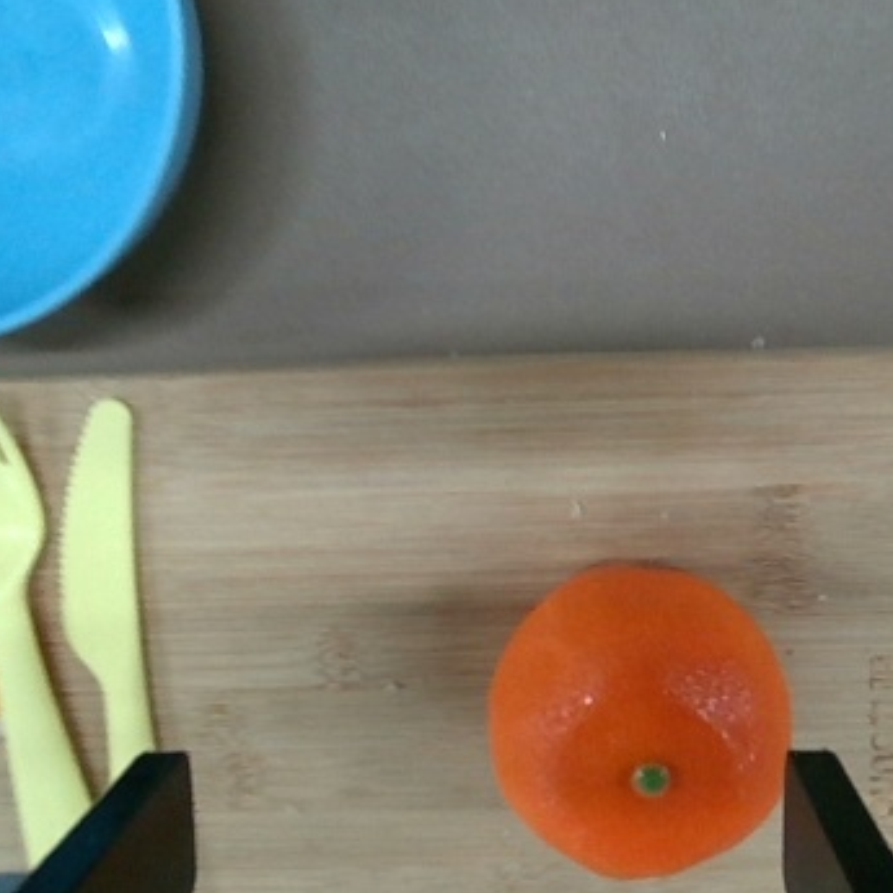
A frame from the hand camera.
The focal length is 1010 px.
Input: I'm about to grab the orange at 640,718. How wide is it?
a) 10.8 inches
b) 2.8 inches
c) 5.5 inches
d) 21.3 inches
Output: b
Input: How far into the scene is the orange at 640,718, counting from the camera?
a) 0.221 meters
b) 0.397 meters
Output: a
